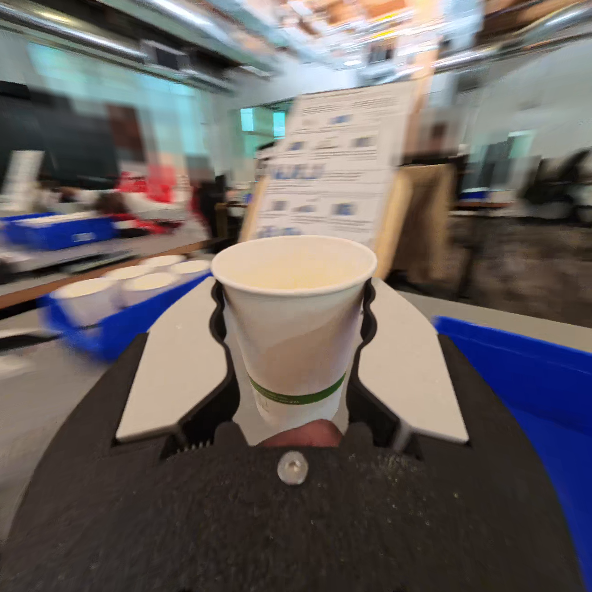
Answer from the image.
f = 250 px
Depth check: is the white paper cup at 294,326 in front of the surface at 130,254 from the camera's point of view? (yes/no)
yes
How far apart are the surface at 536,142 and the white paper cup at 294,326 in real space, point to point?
around 710.3 cm
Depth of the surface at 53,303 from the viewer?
around 49.6 cm
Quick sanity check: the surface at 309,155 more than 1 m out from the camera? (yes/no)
no
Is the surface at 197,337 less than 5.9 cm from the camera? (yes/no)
no
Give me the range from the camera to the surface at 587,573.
around 21.0 cm
